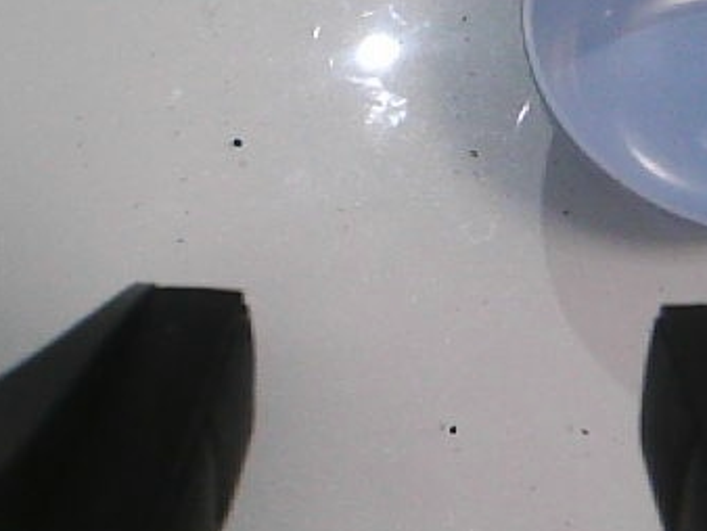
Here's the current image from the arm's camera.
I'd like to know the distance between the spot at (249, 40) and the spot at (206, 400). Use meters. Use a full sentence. Between the spot at (249, 40) and the spot at (206, 400), the distance is 0.274 m.
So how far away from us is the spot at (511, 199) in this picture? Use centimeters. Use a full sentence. From the lens, the spot at (511, 199) is about 32.8 cm away.
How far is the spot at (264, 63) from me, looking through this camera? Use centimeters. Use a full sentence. The camera sees the spot at (264, 63) at a depth of 35.3 cm.
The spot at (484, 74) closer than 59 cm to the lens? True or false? true
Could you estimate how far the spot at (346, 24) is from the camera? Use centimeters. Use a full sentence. The camera sees the spot at (346, 24) at a depth of 35.5 cm.
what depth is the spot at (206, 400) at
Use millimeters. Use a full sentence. The range from the camera to the spot at (206, 400) is 99 mm.
